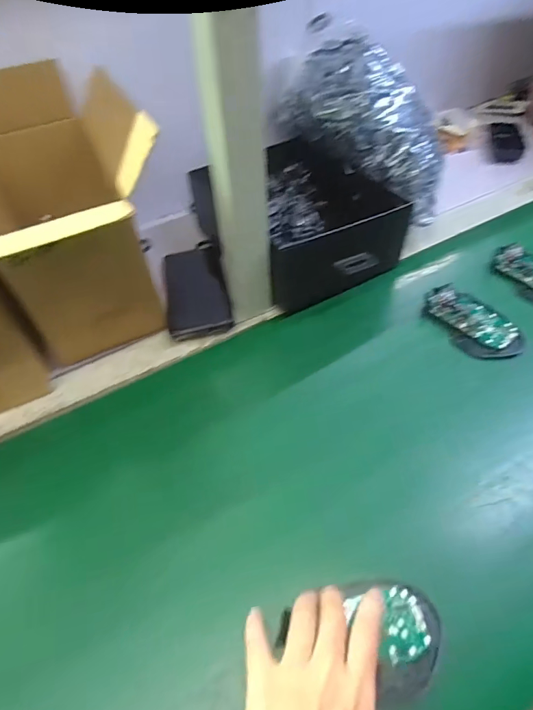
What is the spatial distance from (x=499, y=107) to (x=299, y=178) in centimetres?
65.1

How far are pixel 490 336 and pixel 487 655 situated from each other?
318 mm

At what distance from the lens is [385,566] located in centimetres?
47.6

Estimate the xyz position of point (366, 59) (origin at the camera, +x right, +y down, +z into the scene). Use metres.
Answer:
(0.133, -0.391, 0.565)

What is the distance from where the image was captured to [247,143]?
364mm

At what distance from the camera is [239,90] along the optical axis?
1.085 ft

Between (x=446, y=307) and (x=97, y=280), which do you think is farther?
(x=446, y=307)

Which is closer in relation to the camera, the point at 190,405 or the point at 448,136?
the point at 190,405

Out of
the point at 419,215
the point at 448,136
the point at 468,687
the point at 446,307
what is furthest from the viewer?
the point at 448,136

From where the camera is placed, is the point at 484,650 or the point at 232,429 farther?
the point at 232,429

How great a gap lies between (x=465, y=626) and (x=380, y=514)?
0.128 meters

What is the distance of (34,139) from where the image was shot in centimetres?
52.1

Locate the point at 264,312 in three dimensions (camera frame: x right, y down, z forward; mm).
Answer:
(-2, -51, 517)

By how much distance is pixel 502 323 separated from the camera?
49.3 cm

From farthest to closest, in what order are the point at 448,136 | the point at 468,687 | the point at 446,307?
1. the point at 448,136
2. the point at 446,307
3. the point at 468,687

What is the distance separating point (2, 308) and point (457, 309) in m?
0.482

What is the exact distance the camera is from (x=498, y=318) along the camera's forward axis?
1.636 ft

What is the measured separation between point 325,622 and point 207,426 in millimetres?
292

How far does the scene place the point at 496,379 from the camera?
45.9cm

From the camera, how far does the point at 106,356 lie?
48.8cm

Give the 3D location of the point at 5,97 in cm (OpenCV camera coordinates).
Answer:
(-29.7, -29.3, 48.5)

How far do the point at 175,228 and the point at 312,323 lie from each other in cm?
28.0

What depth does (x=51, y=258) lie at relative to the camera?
397 mm
